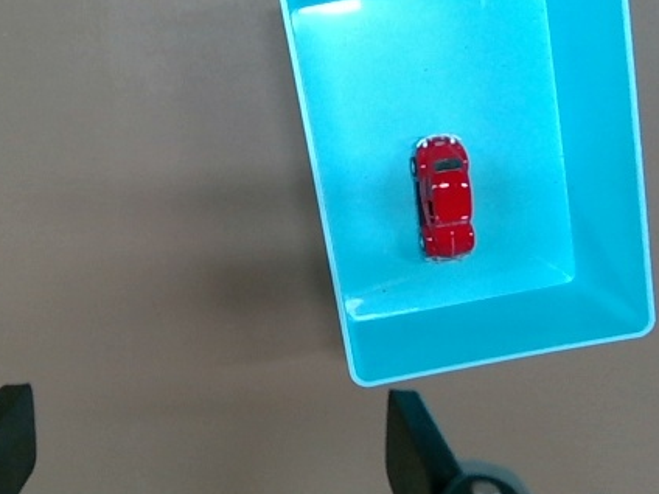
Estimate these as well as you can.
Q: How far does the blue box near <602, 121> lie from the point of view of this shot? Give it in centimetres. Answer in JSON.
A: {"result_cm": 47.2}
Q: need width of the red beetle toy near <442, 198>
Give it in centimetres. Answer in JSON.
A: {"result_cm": 4.8}
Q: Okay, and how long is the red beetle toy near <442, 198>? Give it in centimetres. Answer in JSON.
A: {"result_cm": 11.0}
